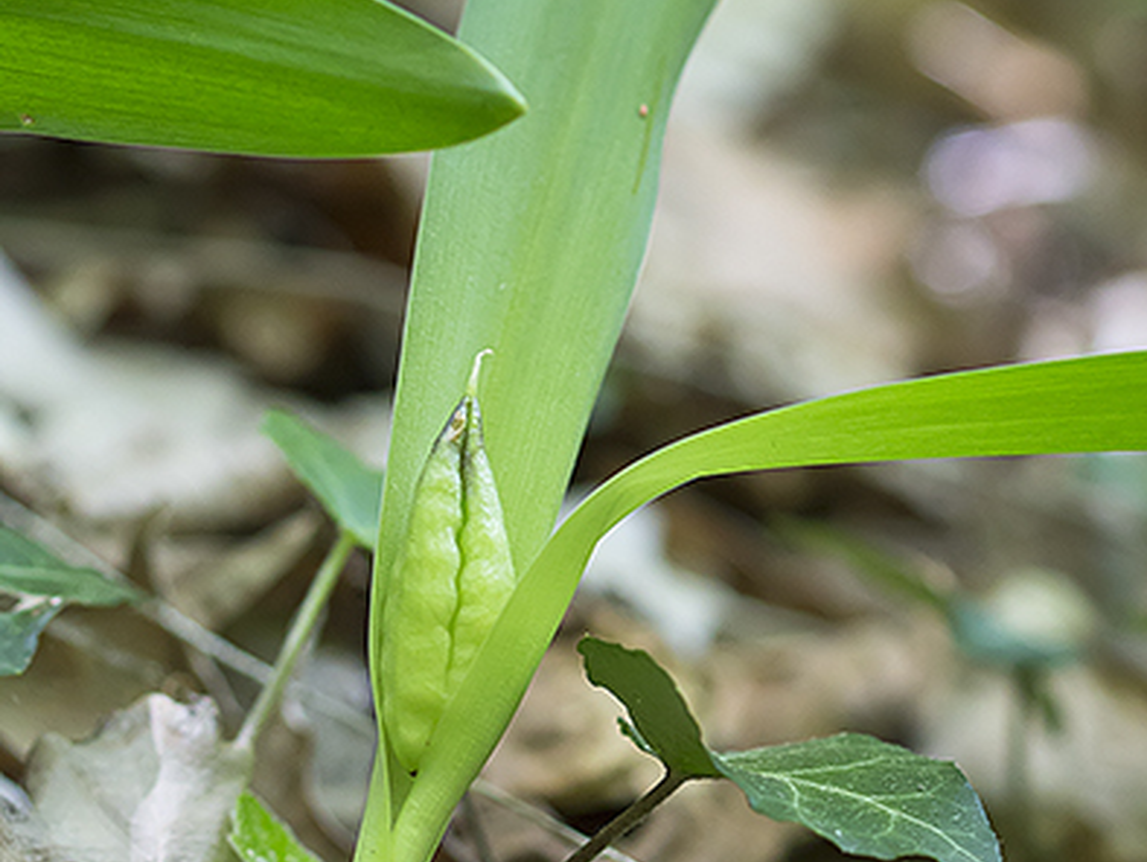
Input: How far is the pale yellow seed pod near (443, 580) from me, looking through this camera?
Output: 20.8 cm
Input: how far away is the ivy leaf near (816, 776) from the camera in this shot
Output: 21.7 cm
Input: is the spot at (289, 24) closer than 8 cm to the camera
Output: nope
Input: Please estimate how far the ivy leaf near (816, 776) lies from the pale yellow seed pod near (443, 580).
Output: 3.9 cm
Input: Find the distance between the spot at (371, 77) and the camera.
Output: 19.4 cm
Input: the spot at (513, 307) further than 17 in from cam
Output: nope
